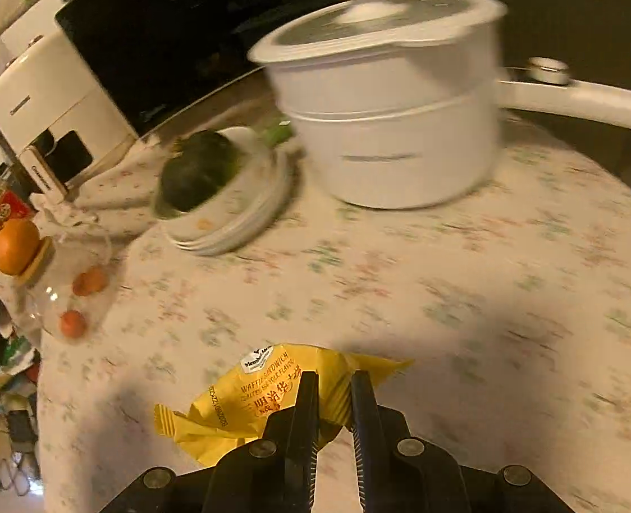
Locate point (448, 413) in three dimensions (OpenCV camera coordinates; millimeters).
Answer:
(89, 104, 201)

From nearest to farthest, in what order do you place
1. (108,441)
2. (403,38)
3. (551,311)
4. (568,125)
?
(403,38) → (551,311) → (108,441) → (568,125)

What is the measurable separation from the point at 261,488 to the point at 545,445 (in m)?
0.197

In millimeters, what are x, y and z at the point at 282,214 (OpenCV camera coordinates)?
(-37, -48, 391)

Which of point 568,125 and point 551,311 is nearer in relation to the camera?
point 551,311

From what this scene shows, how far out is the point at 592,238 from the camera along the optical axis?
235mm

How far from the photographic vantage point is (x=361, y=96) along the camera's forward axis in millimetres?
234

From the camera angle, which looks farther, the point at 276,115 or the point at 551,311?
the point at 276,115

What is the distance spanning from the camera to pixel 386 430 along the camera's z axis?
8.3cm

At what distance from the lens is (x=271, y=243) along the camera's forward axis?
1.210ft

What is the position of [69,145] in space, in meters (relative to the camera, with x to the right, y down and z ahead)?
(-0.412, -0.197, 0.451)

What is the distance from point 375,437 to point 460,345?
6.93 inches

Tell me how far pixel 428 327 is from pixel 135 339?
1.054ft

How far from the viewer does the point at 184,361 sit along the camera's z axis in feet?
1.024

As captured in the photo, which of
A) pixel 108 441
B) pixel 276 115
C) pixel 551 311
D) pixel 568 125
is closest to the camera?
pixel 551 311

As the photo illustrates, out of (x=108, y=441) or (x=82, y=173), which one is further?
(x=82, y=173)

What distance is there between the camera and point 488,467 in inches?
6.60

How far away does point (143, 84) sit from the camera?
373 mm

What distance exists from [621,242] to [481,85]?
0.613 feet

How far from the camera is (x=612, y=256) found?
0.711ft

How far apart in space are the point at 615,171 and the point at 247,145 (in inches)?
16.43

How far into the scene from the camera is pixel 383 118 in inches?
9.59

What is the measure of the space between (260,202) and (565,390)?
322mm
